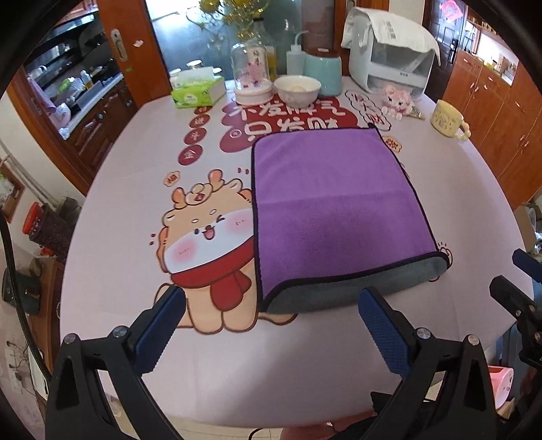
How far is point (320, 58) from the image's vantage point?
378 millimetres

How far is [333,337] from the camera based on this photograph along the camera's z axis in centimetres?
22.4

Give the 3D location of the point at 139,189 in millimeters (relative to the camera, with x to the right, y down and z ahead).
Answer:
(-267, -82, 363)

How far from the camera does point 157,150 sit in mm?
418

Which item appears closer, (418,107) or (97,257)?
(97,257)

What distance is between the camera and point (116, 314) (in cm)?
24.7

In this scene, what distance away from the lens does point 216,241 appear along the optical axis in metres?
0.296

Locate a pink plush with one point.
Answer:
(396,98)

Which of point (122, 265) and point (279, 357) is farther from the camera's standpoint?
point (122, 265)

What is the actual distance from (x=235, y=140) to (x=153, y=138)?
241mm

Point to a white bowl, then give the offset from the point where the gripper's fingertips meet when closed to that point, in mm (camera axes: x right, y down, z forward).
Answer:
(297,89), offset (68, -381, 296)

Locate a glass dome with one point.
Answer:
(251, 72)

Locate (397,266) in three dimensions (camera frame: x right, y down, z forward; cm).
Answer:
(17.6, 5.2, 24.6)

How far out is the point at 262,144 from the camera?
14.99 inches

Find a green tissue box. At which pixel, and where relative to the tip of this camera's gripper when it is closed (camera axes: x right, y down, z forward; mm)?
(197, 92), offset (-192, -401, 318)

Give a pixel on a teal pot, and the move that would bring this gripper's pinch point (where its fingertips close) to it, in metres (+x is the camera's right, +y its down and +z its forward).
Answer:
(323, 72), offset (0.137, -0.434, 0.278)

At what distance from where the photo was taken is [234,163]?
14.48 inches

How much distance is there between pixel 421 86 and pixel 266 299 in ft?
2.518

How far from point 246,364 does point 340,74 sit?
25.86 inches

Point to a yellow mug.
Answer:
(447, 118)

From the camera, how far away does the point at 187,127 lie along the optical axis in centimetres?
44.9

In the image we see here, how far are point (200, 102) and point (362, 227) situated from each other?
0.519 m

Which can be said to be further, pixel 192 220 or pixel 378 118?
pixel 378 118
